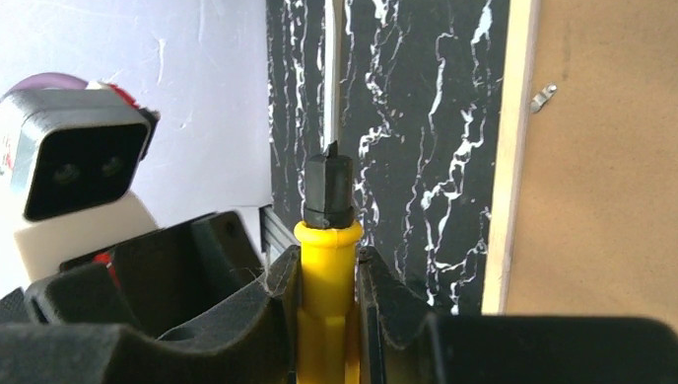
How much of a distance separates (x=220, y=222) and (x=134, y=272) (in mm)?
42

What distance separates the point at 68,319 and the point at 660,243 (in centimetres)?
28.4

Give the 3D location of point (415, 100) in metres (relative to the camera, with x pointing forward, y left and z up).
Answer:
(0.395, -0.071, 0.084)

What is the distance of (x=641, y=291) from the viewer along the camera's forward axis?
246 mm

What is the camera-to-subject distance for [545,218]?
29.2 cm

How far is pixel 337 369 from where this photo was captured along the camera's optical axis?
120mm

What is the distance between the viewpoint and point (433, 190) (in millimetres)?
398

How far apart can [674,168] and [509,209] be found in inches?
4.16

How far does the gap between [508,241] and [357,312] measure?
0.761ft

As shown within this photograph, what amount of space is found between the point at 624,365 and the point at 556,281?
29.9 cm

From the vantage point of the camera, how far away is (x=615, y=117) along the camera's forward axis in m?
0.242

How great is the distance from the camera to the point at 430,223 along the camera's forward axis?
41.1cm

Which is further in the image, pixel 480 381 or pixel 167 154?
pixel 167 154

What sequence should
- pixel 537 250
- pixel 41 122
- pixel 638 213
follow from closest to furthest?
1. pixel 41 122
2. pixel 638 213
3. pixel 537 250

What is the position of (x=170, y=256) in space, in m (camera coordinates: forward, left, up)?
(0.182, 0.071, -0.027)

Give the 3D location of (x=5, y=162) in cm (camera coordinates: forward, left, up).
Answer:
(14.6, 11.2, 1.0)

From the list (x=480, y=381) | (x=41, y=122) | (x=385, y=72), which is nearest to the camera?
(x=480, y=381)

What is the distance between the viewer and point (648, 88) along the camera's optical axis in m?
0.225

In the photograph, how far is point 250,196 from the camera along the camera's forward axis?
0.743 m

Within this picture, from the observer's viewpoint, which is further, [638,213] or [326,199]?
[638,213]

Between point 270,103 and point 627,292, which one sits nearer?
point 627,292

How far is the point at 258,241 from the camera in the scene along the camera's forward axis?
79.8cm

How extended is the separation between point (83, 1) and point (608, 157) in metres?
0.573
